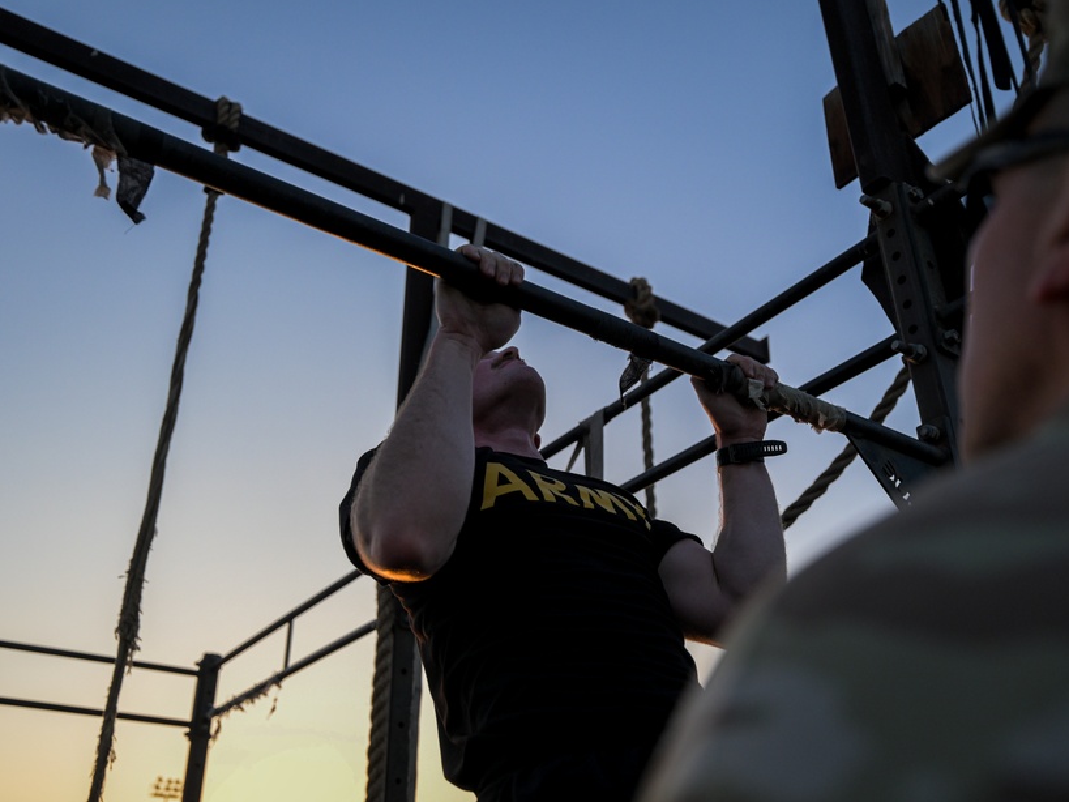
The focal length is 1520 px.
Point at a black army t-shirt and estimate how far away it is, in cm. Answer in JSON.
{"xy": [546, 621], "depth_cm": 254.6}
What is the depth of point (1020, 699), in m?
1.206
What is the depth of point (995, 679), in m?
1.212
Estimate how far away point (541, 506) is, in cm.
274.0
